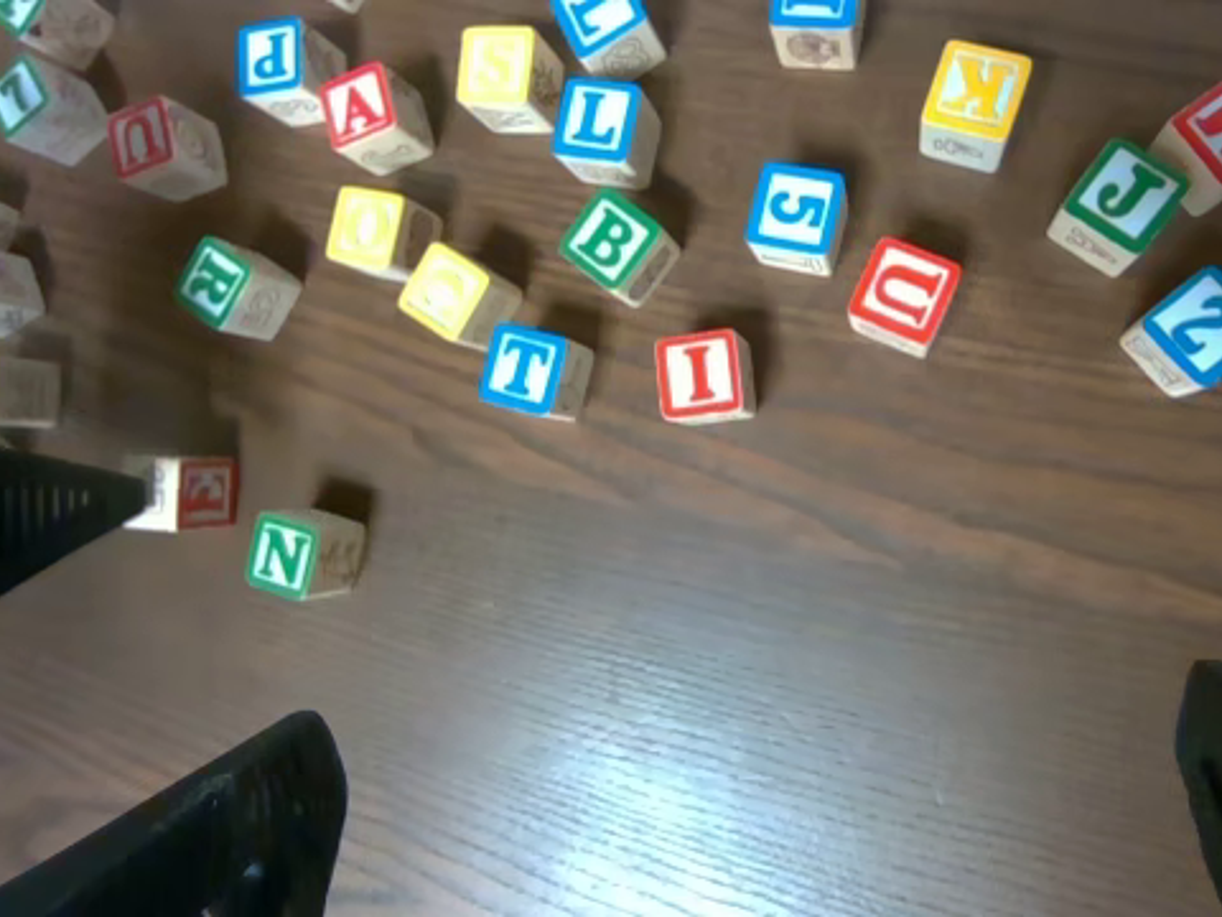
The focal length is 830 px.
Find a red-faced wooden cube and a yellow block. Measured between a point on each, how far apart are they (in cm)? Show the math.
Red-faced wooden cube: at (164, 138), depth ~ 34.4 cm
Yellow block: at (978, 87), depth ~ 27.9 cm
Gap across the image ~ 32.3 cm
Depth gap = 34.4 - 27.9 = 6.5 cm
Distance = sqrt(gap across the image**2 + depth gap**2) = sqrt(32.3**2 + 6.5**2) = 32.9 cm
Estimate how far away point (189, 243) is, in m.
0.38
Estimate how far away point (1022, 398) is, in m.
0.30
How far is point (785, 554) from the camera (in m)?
0.32
